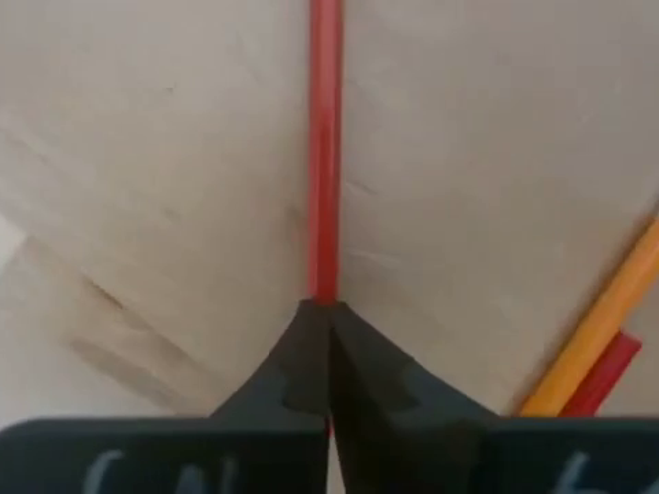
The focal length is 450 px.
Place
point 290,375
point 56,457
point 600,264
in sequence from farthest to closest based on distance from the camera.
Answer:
1. point 600,264
2. point 290,375
3. point 56,457

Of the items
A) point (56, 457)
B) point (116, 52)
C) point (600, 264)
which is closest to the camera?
point (56, 457)

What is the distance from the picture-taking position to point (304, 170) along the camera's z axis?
4.34 inches

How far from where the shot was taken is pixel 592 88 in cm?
11.5

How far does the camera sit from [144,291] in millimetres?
111

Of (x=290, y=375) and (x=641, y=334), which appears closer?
(x=290, y=375)

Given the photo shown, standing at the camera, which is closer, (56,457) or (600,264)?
(56,457)

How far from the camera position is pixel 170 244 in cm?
11.0

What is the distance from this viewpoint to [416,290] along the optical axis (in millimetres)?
119

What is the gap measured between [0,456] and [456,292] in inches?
4.12

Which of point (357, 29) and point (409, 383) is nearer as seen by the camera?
point (409, 383)

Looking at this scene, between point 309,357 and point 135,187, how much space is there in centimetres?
6.3

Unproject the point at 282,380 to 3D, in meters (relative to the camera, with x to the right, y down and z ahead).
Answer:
(-0.008, 0.021, 0.070)

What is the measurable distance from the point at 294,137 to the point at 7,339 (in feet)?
0.30

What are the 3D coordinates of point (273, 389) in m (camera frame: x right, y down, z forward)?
(-0.009, 0.022, 0.067)

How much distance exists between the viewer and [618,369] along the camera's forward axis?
0.412ft

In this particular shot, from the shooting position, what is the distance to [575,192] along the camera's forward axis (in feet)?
0.39

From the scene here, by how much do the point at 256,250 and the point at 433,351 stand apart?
5.5cm

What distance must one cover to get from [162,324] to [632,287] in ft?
0.40

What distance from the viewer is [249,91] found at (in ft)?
0.35

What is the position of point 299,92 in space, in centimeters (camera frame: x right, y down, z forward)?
(-0.7, -3.7, 10.7)

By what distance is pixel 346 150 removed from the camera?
0.11 metres
